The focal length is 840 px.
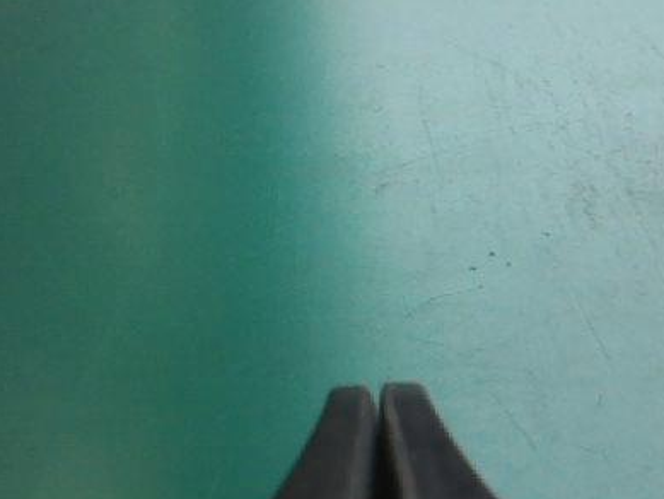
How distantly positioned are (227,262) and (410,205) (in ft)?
0.32

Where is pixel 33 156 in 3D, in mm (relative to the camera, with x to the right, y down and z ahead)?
(-174, -55, 501)

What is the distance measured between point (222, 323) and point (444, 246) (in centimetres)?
11.0

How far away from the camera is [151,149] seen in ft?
1.62

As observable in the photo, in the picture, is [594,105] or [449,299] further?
[594,105]

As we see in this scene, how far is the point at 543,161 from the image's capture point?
445 mm

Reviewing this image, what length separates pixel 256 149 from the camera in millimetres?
483

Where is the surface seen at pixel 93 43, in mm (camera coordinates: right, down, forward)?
(-170, -147, 609)

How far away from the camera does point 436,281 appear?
38.4 centimetres

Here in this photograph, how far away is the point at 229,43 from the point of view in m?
0.59

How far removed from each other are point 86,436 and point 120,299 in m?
0.08

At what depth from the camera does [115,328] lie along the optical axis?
384mm

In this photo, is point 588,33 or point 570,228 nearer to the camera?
point 570,228

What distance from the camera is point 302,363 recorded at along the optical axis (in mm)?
355

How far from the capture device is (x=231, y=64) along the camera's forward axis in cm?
56.6

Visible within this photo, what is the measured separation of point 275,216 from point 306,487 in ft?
1.14

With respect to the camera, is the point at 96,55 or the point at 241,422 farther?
the point at 96,55

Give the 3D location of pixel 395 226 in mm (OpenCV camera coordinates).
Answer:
(31, -11, 417)

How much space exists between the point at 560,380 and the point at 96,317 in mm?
207

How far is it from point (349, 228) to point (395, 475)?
0.33 metres

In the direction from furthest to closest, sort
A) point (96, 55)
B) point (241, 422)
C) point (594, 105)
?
point (96, 55) → point (594, 105) → point (241, 422)

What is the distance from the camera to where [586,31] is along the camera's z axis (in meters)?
0.55

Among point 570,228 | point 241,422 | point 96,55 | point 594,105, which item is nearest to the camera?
point 241,422
